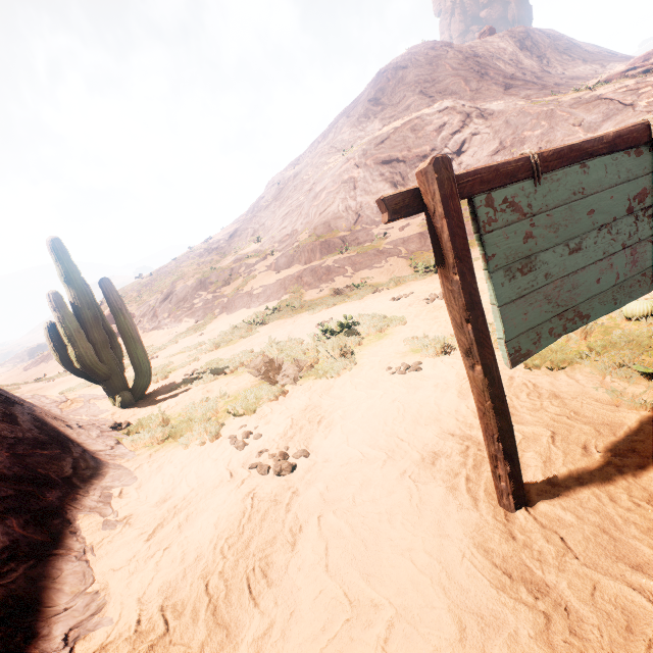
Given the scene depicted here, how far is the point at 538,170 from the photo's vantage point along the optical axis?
6.84ft

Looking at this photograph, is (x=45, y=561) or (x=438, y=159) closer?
(x=438, y=159)

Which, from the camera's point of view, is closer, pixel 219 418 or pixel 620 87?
pixel 219 418

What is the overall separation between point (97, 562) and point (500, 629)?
3024 mm

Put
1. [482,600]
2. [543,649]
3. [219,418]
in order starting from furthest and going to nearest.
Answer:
[219,418] > [482,600] > [543,649]

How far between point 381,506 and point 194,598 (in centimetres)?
139

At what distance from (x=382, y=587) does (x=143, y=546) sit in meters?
2.22

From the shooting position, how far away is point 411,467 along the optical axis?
2.84 meters

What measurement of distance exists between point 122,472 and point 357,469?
3.17 metres

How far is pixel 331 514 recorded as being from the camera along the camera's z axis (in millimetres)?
2432

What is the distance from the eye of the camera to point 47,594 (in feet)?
7.79

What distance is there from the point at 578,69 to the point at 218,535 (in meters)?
77.5

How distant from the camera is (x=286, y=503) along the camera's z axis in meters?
2.68

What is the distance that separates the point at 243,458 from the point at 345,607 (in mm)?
2220

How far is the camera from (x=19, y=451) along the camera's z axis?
12.1ft

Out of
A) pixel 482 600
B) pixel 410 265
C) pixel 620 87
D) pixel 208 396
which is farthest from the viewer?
pixel 620 87

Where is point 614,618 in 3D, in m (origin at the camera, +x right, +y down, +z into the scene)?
(1.32, 1.34, 1.49)

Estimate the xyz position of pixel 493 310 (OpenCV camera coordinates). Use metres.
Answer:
(1.08, -0.10, 2.12)

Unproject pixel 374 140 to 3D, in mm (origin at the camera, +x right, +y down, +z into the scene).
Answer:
(3975, -15274, 26781)

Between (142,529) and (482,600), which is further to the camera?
(142,529)

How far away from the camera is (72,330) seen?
22.1 feet

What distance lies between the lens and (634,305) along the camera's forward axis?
4121mm

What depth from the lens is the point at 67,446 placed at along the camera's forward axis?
4.36m
